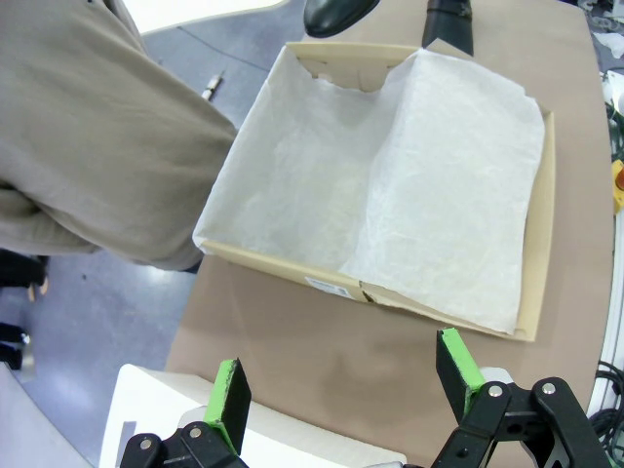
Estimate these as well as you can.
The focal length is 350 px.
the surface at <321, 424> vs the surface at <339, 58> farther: the surface at <339, 58>
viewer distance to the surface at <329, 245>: 495 mm
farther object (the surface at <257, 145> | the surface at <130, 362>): the surface at <130, 362>
